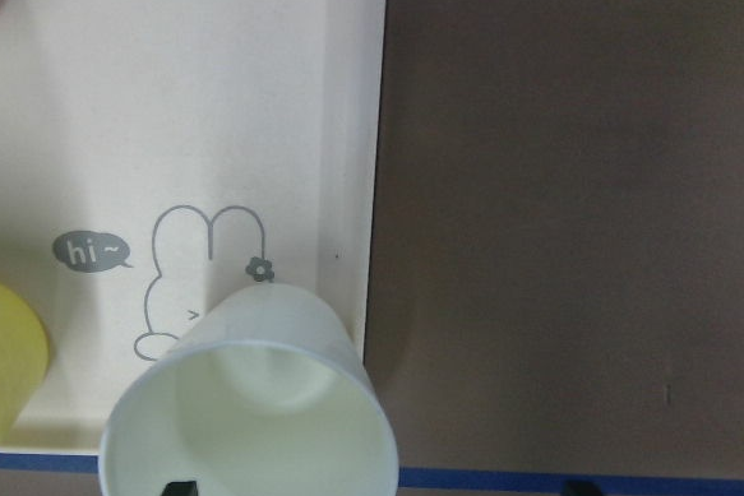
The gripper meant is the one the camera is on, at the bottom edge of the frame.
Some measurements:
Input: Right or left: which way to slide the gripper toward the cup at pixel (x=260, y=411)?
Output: left
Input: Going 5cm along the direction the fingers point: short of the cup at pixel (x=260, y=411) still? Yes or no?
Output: yes
